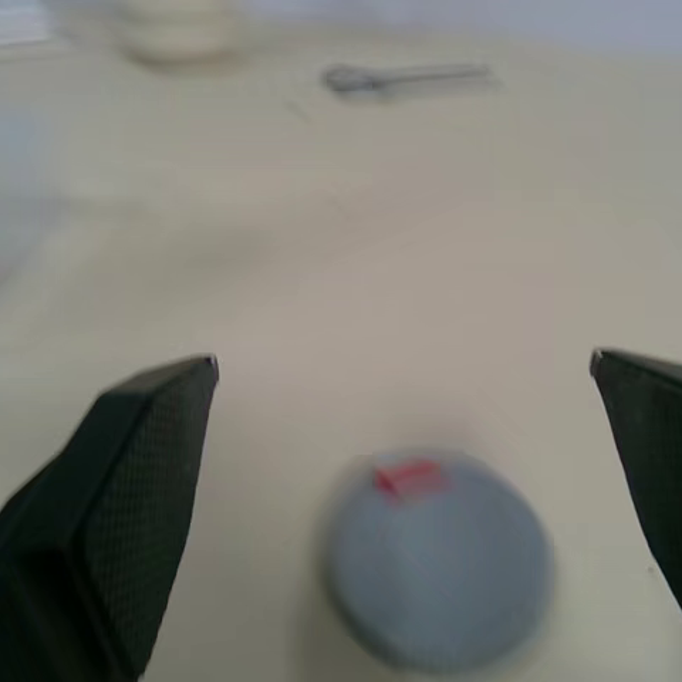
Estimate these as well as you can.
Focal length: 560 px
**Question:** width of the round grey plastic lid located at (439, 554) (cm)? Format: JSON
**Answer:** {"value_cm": 5.3}

